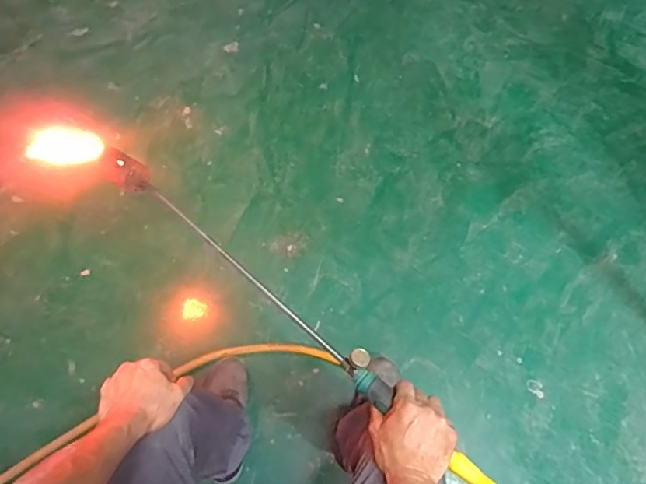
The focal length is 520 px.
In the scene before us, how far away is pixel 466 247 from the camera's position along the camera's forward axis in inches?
50.44

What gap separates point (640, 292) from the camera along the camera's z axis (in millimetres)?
1232

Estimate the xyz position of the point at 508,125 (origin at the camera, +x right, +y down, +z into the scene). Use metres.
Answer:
(0.509, -0.322, 1.424)

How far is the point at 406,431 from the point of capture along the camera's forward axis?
595 mm

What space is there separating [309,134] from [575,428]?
942 millimetres

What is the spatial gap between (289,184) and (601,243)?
0.787m

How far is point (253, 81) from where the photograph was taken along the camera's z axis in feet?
4.882

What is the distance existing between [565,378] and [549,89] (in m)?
0.796

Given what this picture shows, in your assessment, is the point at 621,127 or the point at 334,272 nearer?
the point at 334,272

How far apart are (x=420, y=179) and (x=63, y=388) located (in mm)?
997

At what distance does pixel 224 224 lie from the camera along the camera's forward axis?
1.308m

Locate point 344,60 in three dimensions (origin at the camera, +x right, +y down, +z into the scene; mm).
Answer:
(63, -543, 1519)

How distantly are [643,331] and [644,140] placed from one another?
0.533 m

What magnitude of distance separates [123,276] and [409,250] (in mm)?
709

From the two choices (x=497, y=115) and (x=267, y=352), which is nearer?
(x=267, y=352)

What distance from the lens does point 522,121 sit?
4.689 ft

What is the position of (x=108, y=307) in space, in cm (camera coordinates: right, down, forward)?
(-51.9, 15.7, 123.6)

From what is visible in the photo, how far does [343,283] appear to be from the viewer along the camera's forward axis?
123.9 cm

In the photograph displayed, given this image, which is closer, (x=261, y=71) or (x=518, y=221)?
(x=518, y=221)

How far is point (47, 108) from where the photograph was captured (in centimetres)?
143.8

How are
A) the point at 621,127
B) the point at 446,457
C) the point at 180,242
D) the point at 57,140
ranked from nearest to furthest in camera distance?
the point at 446,457 < the point at 57,140 < the point at 180,242 < the point at 621,127

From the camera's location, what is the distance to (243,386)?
109.8cm

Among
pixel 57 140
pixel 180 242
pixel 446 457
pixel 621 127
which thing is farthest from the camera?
pixel 621 127
